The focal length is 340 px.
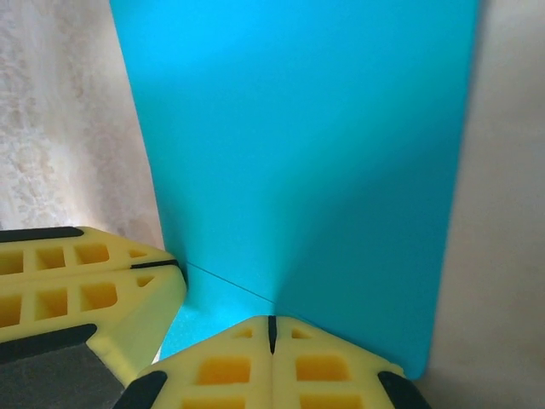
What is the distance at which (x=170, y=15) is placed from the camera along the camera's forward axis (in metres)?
0.094

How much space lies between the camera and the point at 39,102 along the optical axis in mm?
208

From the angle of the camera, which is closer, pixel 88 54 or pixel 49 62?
pixel 88 54

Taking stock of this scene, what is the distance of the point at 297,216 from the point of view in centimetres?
8.0

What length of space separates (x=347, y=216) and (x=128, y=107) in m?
0.099

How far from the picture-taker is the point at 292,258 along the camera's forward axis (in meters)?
0.085

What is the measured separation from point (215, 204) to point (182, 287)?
1.61 inches

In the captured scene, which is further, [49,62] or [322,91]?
[49,62]

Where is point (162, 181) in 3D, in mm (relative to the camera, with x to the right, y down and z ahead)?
(-40, -10, 122)

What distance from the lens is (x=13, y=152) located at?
1.014 feet

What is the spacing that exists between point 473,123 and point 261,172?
48mm

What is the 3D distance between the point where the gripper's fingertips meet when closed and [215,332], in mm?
37

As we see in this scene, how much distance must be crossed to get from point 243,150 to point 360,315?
0.049 metres

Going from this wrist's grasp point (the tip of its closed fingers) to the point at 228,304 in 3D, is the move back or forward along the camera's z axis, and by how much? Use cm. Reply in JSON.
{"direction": "forward", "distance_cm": 1.8}

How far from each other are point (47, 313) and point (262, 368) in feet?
0.233

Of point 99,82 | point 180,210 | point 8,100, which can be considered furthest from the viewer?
point 8,100

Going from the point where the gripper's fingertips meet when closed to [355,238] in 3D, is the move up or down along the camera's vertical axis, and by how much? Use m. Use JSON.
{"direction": "up", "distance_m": 0.029}

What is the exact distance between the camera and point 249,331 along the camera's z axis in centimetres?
8.1

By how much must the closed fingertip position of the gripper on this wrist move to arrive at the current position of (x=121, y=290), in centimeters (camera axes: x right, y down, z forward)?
(-4.8, -0.9, 1.1)

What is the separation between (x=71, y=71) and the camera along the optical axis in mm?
158

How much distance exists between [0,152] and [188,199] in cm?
36.6

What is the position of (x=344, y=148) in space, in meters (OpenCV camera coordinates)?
(0.014, -0.012, 0.067)

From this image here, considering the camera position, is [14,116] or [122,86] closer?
[122,86]

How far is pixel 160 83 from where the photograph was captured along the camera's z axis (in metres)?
0.107

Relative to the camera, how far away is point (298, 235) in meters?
0.082

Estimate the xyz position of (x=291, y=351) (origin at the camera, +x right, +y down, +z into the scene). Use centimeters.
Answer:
(0.4, 3.0, 7.1)

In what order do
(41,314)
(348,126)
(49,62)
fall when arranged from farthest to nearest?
(49,62), (41,314), (348,126)
